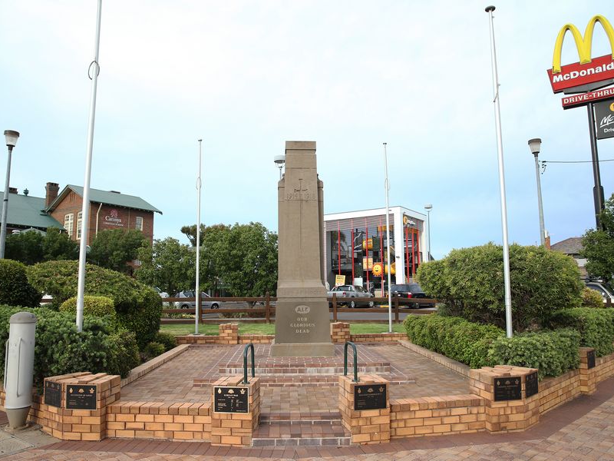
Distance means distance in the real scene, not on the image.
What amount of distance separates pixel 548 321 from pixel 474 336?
2.17 metres

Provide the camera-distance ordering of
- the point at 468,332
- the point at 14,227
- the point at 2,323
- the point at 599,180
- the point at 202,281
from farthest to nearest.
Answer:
the point at 14,227, the point at 202,281, the point at 599,180, the point at 468,332, the point at 2,323

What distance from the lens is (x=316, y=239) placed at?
8985 millimetres

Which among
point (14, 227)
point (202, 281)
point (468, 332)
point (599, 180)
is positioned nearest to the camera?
point (468, 332)

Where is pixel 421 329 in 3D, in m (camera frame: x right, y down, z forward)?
(2.86, 2.46, 10.25)

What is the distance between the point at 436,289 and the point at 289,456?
233 inches

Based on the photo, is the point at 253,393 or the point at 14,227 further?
the point at 14,227

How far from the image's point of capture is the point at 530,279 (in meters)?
7.73

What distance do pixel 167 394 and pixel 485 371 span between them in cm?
472

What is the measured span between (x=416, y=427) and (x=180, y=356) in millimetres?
6445

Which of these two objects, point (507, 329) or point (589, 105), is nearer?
point (507, 329)

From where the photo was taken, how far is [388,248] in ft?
46.0

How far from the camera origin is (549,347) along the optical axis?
636cm

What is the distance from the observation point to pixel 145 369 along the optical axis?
25.9ft

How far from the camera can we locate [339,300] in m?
26.9

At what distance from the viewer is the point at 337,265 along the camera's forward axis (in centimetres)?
4519

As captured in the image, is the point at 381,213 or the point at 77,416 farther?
the point at 381,213

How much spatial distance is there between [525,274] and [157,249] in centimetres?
2068

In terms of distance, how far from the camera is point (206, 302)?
23.1 meters

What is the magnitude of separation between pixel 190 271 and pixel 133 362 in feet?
51.5

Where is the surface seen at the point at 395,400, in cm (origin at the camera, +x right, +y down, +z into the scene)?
(113, 218, 526)

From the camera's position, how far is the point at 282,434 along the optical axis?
15.9 ft

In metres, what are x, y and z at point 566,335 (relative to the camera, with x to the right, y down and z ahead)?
(4.50, 1.82, 7.13)
